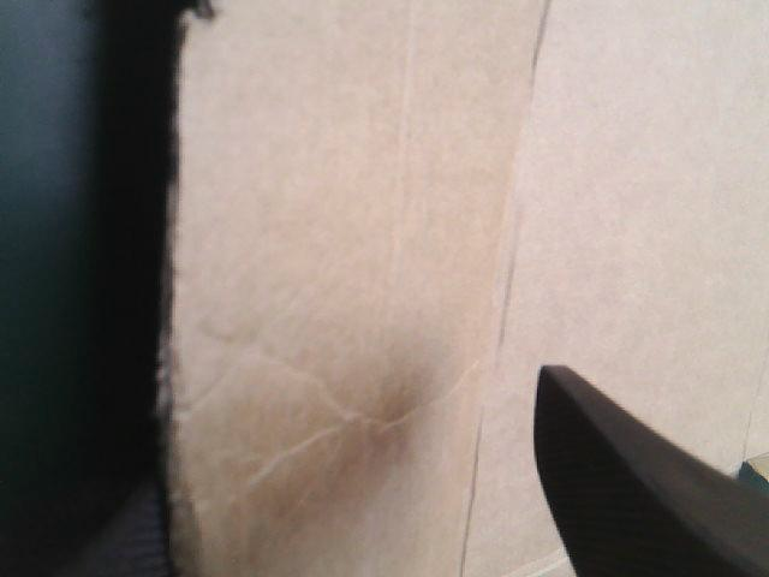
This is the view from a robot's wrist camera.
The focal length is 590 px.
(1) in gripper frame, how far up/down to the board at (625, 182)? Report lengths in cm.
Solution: up: 3
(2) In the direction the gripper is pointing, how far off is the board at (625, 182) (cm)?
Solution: 7
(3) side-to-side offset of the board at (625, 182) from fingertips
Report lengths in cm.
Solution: right: 7
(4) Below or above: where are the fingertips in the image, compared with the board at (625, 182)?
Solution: below
